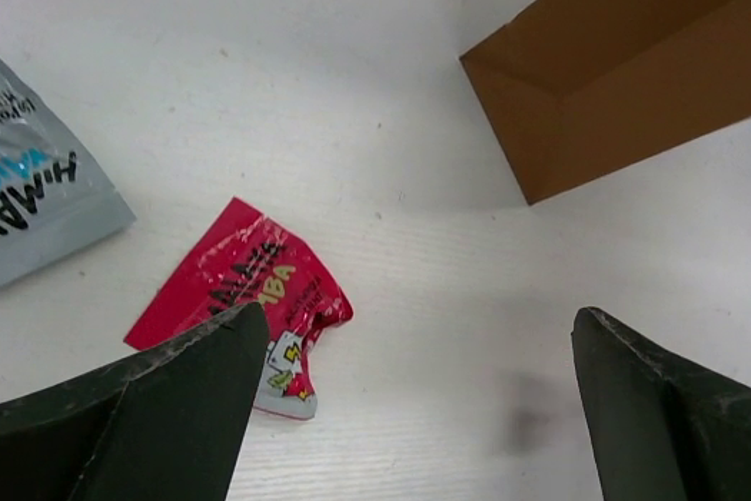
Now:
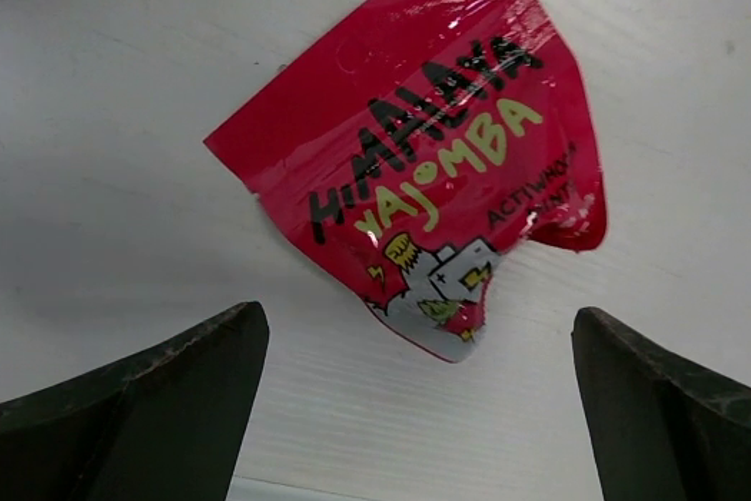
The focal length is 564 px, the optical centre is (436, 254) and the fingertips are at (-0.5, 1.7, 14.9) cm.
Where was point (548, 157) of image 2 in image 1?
[305, 283]
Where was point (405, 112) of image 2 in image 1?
[229, 290]
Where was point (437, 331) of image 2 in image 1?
[285, 397]
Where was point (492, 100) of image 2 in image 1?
[270, 270]
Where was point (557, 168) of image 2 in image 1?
[311, 286]
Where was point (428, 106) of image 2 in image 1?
[239, 284]
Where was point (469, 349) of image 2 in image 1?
[313, 407]
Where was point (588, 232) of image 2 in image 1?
[344, 316]
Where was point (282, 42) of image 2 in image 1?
[155, 278]
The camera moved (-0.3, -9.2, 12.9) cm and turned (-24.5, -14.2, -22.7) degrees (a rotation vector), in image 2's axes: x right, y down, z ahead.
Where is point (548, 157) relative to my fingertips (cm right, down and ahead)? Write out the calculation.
Match in image 1: (305, 283)
Lens distortion: small
Corrected for the turn = (305, 283) rotated by (24.5, 14.2, 22.7) degrees = (490, 10)
Parallax in y = 10 - 157 = -147 px
Pixels from centre = 10 - 254 = -244 px
Depth = (focal length × move down - pixels from centre × move ahead) / parallax = (564 × (-9.2) - (-244) × 12.9) / (-147) = (-5188.8 - (-3147.6)) / (-147) = -2041.2 / (-147) = 13.9 cm
Right of the camera = (x - centre x) × depth / focal length = (548 - 436) × 13.9 / 564 = 2.8 cm
Down from the camera = (y - centre y) × depth / focal length = (157 - 254) × 13.9 / 564 = -2.4 cm
Offset = (right, down, depth) - fingertips = (2.8, -2.4, 13.9) - (-0.5, 1.7, 14.9) = (3.3, -4.1, -1.0) cm
If I closed now, would that point be between the fingertips? no
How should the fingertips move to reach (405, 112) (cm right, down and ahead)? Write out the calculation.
Match in image 1: (229, 290)
Lens distortion: small
Corrected for the turn = (229, 290) rotated by (24.5, 14.2, 22.7) degrees = (415, -11)
Parallax in y = -11 - 112 = -123 px
Pixels from centre = -11 - 254 = -265 px
Depth = (focal length × move down - pixels from centre × move ahead) / parallax = (564 × (-9.2) - (-265) × 12.9) / (-123) = (-5188.8 - (-3418.5)) / (-123) = -1770.3 / (-123) = 14.4 cm
Right of the camera = (x - centre x) × depth / focal length = (405 - 436) × 14.4 / 564 = -0.8 cm
Down from the camera = (y - centre y) × depth / focal length = (112 - 254) × 14.4 / 564 = -3.6 cm
Offset = (right, down, depth) - fingertips = (-0.8, -3.6, 14.4) - (-0.5, 1.7, 14.9) = (-0.3, -5.3, -0.5) cm
If I closed now, would that point be between the fingertips? no
